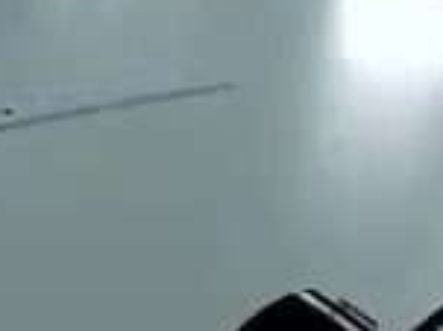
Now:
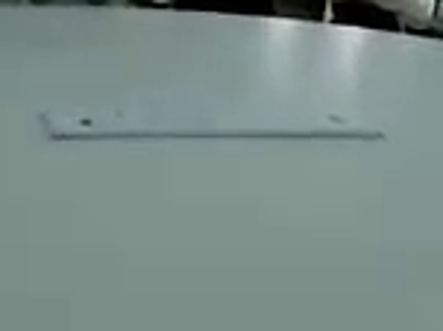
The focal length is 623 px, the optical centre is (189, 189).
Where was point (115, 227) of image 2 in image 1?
[88, 197]
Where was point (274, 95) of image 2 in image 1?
[134, 59]
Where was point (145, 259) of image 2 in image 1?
[123, 217]
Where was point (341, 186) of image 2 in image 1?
[223, 134]
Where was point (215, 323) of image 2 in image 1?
[194, 252]
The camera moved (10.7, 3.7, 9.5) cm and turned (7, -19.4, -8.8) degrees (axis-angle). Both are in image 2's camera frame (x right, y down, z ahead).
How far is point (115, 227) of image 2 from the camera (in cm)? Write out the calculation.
Same point in image 1: (88, 197)
Lens distortion: small
Corrected for the turn = (88, 197) rotated by (-7, 19.4, 8.8) degrees = (294, 275)
Shift in x = 294 - 115 = 179 px
Pixels from centre = 294 - 189 = 105 px
Depth = (focal length * move right - pixels from centre * move ahead) / shift = (623 * 10.7 - 105 * 9.5) / 179 = (6666.1 - 997.5) / 179 = 5668.6 / 179 = 31.7 cm
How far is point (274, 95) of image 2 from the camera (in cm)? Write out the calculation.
Same point in image 1: (134, 59)
Lens distortion: small
Corrected for the turn = (134, 59) rotated by (-7, 19.4, 8.8) degrees = (362, 144)
Shift in x = 362 - 274 = 88 px
Pixels from centre = 362 - 189 = 173 px
Depth = (focal length * move right - pixels from centre * move ahead) / shift = (623 * 10.7 - 173 * 9.5) / 88 = (6666.1 - 1643.5) / 88 = 5022.6 / 88 = 57.1 cm
